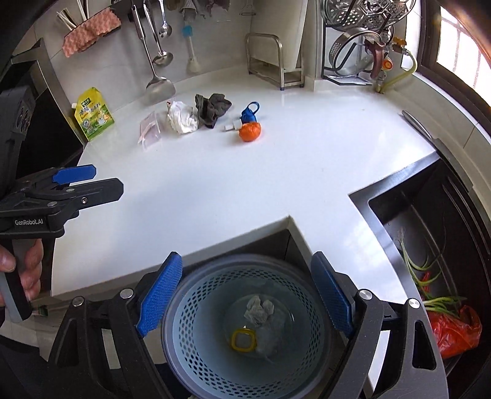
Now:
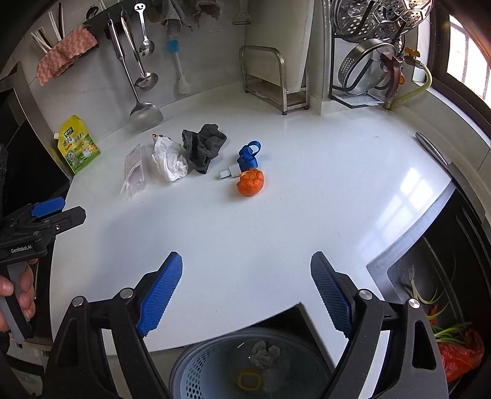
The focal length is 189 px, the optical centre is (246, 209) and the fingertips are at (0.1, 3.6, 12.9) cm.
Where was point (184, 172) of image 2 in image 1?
[195, 127]
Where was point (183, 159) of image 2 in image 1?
[194, 117]
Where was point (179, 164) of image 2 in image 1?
[191, 120]
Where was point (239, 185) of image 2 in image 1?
[240, 131]
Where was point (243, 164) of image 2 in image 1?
[245, 119]
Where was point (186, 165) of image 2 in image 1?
[197, 122]
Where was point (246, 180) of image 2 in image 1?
[247, 127]
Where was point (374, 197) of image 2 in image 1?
[357, 150]
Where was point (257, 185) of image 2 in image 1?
[255, 132]
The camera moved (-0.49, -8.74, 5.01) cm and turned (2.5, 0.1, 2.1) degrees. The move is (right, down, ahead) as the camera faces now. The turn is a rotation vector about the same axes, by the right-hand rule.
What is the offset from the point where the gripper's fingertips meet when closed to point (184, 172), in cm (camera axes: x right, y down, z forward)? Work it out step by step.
Same point in image 1: (195, 127)
Lens distortion: too large to triangulate
Depth by eye: about 32.0 cm
Right of the camera: about -11.1 cm
Down from the camera: about -6.6 cm
From the fingertips = (right, down, depth) - fingertips = (-11.1, -6.6, 32.0) - (0.1, 3.6, 12.9) = (-11.2, -10.2, 19.1) cm
Would the fingertips close on that exact spot? no
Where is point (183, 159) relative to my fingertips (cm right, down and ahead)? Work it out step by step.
Same point in image 1: (194, 117)
Lens distortion: too large to triangulate
Depth by eye: about 32.2 cm
Right of the camera: about -11.6 cm
Down from the camera: about -9.1 cm
From the fingertips = (right, down, depth) - fingertips = (-11.6, -9.1, 32.2) - (0.1, 3.6, 12.9) = (-11.7, -12.7, 19.3) cm
Would the fingertips close on that exact spot? no
